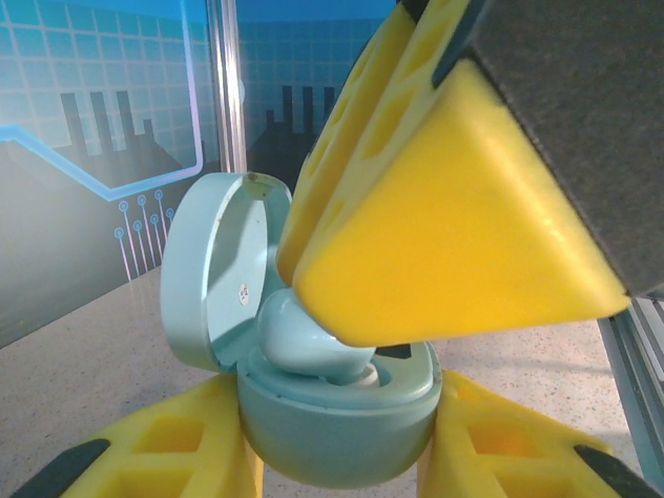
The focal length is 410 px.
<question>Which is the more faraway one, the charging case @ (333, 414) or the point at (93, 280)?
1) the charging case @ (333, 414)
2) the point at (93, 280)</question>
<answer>2</answer>
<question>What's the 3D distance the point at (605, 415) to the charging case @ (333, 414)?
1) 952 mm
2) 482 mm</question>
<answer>2</answer>
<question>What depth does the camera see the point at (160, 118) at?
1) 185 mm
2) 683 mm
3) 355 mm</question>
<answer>2</answer>
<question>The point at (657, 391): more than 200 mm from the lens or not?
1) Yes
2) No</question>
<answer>1</answer>
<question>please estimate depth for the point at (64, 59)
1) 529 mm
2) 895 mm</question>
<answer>1</answer>
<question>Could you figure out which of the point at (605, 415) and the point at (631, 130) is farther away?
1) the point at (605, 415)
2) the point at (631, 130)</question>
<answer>1</answer>
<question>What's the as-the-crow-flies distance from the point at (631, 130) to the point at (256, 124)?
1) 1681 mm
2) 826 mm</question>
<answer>2</answer>
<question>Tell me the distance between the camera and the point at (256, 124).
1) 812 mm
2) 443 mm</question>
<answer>1</answer>
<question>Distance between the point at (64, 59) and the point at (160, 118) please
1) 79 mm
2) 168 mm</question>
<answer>2</answer>
